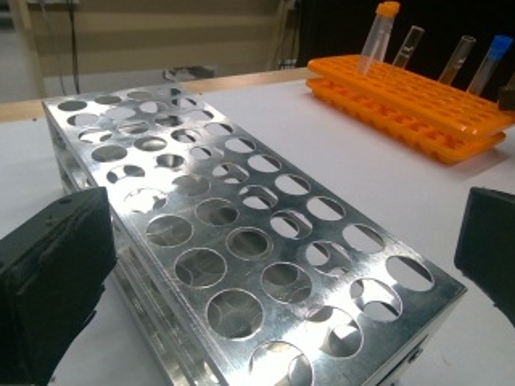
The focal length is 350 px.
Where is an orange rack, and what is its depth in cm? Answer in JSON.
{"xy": [443, 121], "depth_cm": 36.1}
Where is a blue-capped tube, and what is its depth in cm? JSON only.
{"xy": [502, 42], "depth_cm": 34.1}
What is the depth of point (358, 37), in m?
1.380
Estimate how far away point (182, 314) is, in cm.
11.3
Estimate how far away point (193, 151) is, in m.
0.196
